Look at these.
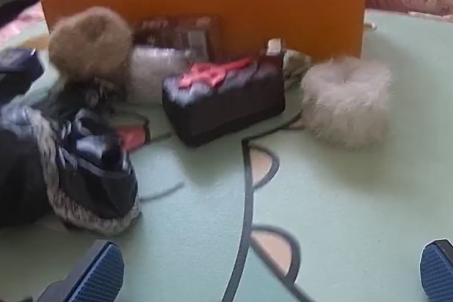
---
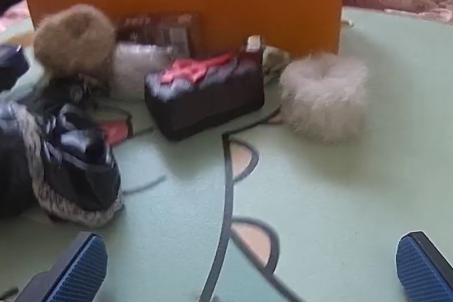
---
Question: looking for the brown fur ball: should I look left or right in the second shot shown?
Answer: left

